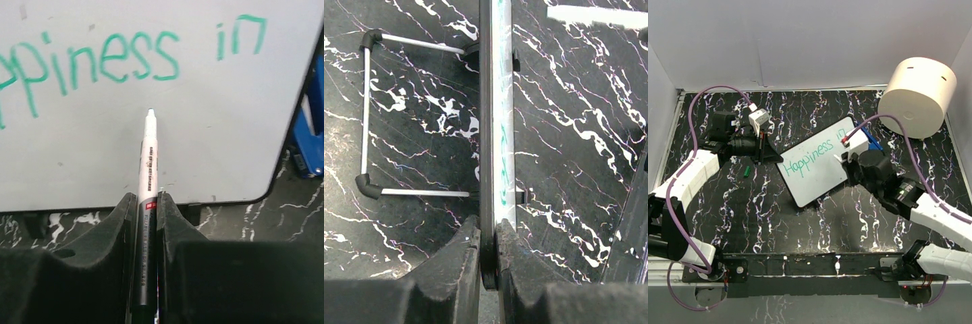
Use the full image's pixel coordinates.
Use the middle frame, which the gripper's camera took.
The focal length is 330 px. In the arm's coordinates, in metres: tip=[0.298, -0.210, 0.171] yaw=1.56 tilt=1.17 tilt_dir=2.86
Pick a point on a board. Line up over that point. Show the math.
Board: at (494, 114)
Spot straight below the gripper: (391, 238)
Gap right in the picture ≈ -0.010 m (measured in the arm's xy plane; from this camera angle, the point appears right of the landing spot)
Gap up in the picture ≈ 0.042 m
Picture right, in the arm's axes = (cos(yaw), sin(yaw)) = (cos(1.56), sin(1.56)) = (0.011, 1.000)
Picture up, in the arm's axes = (-sin(yaw), cos(yaw)) = (-1.000, 0.011)
Move = gap right · picture right + gap up · picture up = -0.010 · (0.011, 1.000) + 0.042 · (-1.000, 0.011) = (-0.042, -0.010) m
Goal = tip + move = (0.298, -0.210) + (-0.042, -0.010) = (0.256, -0.220) m
Distance to move = √((-0.042)² + (-0.010)²) = 0.043 m
Lined up before the move (within 0.02 m)? 0.043 ≥ 0.02, so no
